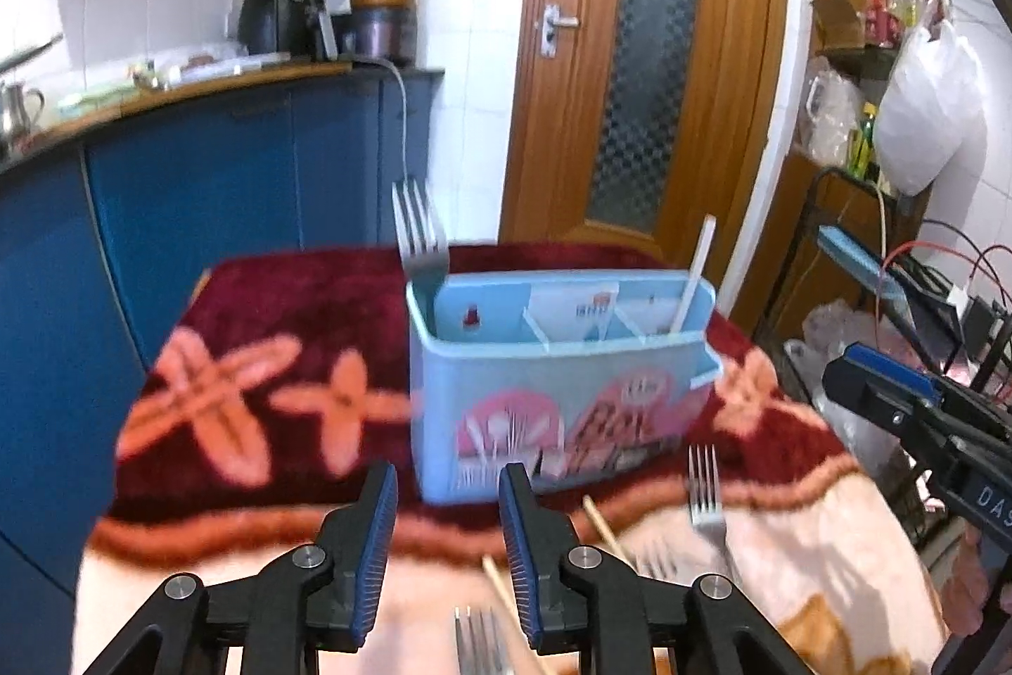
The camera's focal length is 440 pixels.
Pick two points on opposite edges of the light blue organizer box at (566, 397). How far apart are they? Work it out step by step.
Physical size ≈ 12.2 cm
Opposite edges: (562, 271), (570, 485)
Size in pixels = √((570 − 562)² + (485 − 271)²) = 214 px
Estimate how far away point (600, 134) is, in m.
1.18
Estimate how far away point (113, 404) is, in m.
0.53
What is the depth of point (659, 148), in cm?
115.6
